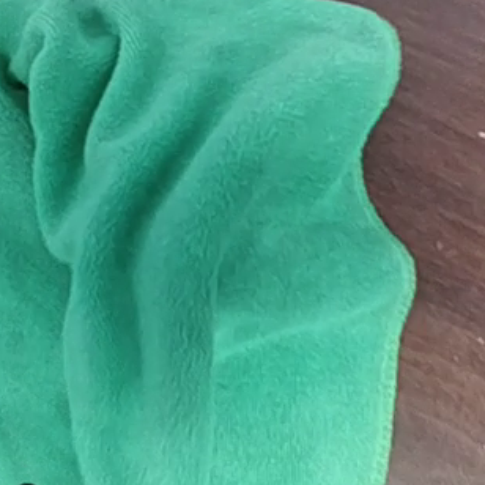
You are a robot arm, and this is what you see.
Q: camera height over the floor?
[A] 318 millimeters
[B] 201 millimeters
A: B
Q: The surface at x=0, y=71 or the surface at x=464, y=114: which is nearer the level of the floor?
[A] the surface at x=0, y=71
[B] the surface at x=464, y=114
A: B
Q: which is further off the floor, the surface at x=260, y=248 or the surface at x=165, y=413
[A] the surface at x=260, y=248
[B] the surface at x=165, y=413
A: B
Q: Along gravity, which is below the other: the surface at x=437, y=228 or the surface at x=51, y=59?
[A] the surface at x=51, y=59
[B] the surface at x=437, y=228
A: B
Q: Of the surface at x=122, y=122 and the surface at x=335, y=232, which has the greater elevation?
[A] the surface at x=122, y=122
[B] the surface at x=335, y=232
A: A
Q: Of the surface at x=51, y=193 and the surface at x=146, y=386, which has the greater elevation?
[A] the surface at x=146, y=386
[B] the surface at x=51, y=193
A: A
